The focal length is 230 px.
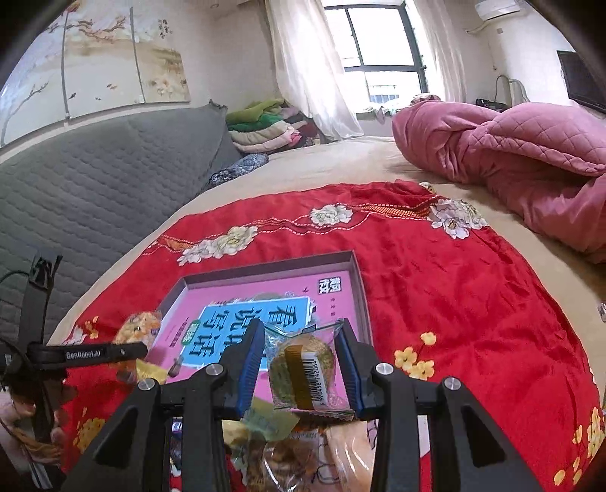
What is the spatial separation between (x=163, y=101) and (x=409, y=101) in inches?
107.64

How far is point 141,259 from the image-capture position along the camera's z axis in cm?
54.7

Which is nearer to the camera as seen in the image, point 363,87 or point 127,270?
point 127,270

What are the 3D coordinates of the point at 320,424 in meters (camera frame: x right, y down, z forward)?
(0.017, 0.129, 0.156)

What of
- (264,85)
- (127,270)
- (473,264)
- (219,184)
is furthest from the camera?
(264,85)

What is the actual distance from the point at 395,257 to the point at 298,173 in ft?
2.408

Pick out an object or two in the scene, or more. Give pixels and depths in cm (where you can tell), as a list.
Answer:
- rolled pink quilt (519, 159)
- round greenish cake (305, 369): 9.8 cm

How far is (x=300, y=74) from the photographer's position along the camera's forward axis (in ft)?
6.373

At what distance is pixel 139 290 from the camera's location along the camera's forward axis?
42.8 cm

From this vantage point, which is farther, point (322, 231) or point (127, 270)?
point (127, 270)

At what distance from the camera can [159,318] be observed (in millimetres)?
249

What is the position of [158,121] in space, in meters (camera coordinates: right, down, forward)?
(-0.770, -0.781, 0.913)

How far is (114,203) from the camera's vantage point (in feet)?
2.149

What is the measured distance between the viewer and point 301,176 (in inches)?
34.41

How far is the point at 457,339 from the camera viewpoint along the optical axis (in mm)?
199

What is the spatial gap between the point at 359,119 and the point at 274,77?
1.132 meters

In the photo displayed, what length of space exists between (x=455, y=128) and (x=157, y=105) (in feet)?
5.547

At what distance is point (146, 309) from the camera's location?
35.4 centimetres
